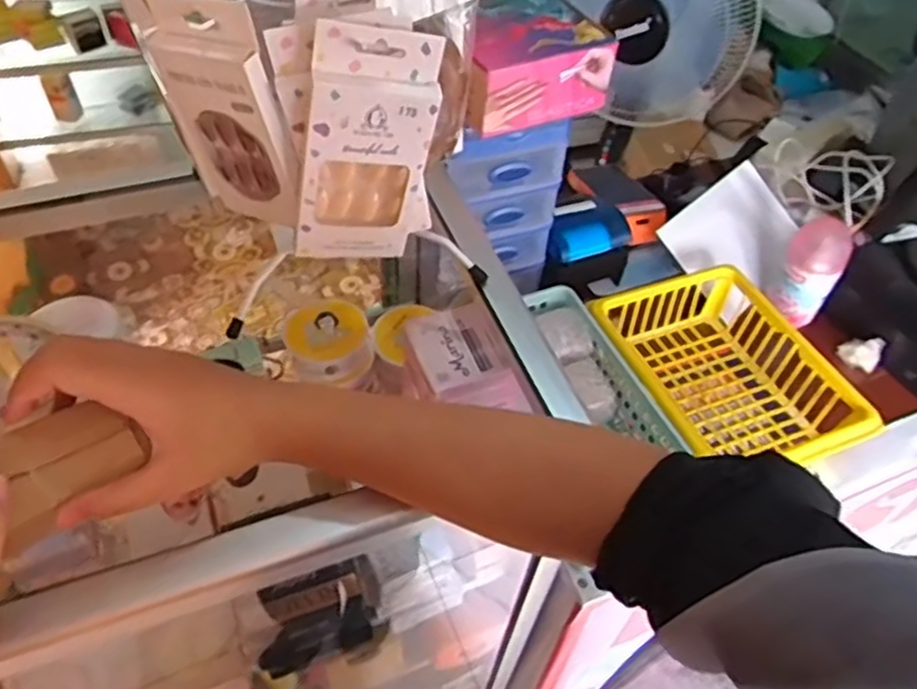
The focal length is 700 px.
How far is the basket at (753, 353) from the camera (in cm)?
76.3
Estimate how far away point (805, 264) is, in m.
0.81
